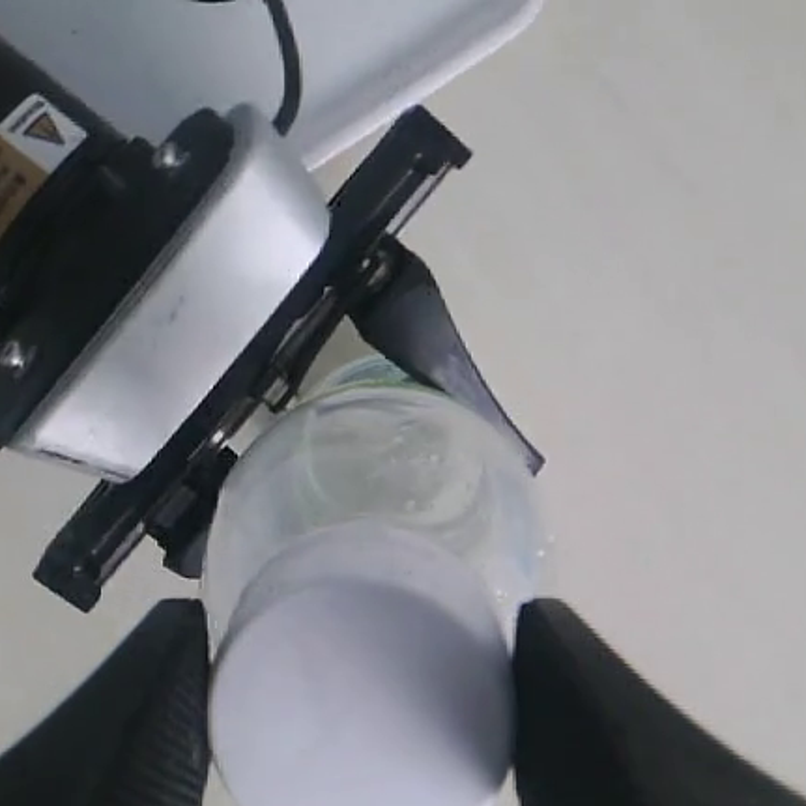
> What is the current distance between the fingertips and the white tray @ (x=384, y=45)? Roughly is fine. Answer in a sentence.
Right now, the white tray @ (x=384, y=45) is 28 centimeters from the gripper tips.
